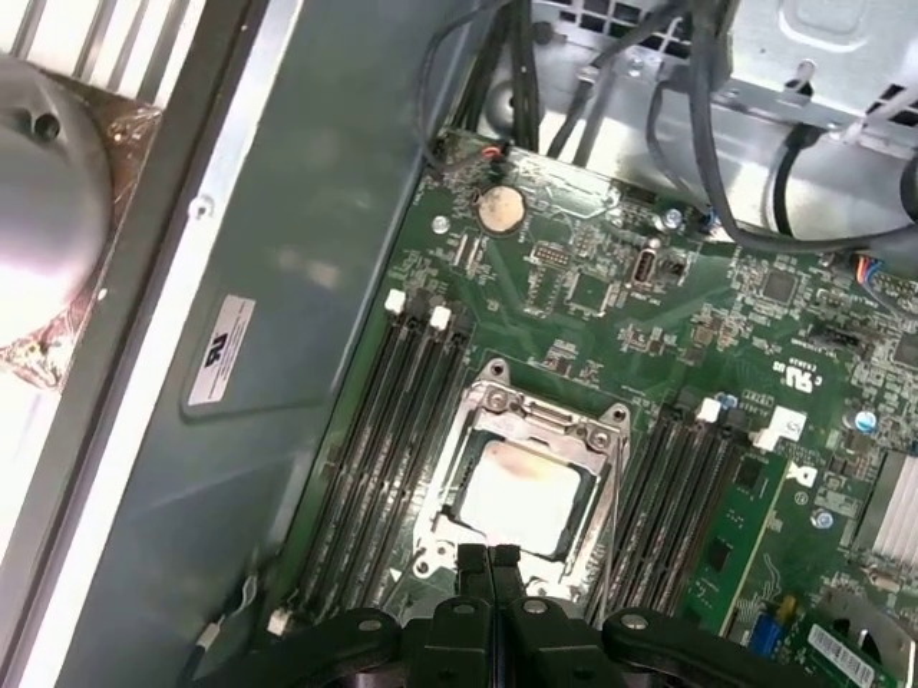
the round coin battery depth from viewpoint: 24.7cm.
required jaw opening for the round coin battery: 2.2cm.
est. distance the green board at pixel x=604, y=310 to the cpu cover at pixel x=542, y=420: 5.5cm.
